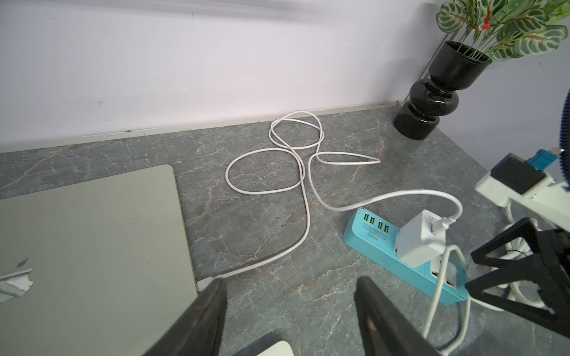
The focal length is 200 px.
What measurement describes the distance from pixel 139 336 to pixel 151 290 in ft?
0.122

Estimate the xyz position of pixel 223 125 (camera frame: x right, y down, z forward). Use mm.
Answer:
(-129, -95, 407)

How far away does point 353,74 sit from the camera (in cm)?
50.3

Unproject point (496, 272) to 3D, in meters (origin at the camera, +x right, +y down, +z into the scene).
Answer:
(0.205, 0.089, 0.193)

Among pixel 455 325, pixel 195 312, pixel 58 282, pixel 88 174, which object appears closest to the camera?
pixel 195 312

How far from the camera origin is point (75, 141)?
0.324m

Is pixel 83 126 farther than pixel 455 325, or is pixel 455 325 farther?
pixel 83 126

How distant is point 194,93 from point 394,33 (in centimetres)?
46.8

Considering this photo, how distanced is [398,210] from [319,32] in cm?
35.4

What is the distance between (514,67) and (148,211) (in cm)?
78.7

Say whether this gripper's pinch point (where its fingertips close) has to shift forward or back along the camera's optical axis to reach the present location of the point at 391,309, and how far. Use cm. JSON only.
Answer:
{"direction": "back", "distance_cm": 2.3}

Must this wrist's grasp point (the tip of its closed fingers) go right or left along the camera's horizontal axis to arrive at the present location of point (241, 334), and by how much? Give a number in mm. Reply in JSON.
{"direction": "left", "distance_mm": 49}

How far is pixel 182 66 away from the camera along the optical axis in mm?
338

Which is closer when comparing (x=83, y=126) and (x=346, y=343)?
(x=346, y=343)

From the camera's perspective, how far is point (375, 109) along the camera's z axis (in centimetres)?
56.5

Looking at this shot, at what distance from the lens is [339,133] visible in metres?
0.462

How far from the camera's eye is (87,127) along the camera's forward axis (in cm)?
33.5

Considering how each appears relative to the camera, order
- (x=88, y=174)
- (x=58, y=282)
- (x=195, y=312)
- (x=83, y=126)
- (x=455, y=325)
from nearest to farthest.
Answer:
(x=195, y=312)
(x=58, y=282)
(x=455, y=325)
(x=88, y=174)
(x=83, y=126)

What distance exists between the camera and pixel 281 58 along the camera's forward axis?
39.9 cm

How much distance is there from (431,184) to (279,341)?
397mm

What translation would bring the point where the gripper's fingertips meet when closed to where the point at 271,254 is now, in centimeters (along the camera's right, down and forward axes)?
(-2.0, 4.9, 17.2)

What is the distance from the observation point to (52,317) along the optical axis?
7.21 inches

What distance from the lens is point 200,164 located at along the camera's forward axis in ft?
1.101

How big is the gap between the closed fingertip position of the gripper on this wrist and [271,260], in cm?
17.0

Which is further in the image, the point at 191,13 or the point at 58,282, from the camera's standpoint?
the point at 191,13

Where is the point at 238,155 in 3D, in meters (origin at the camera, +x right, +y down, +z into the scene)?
(-0.087, -0.034, 0.363)

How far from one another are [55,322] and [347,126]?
1.720 feet
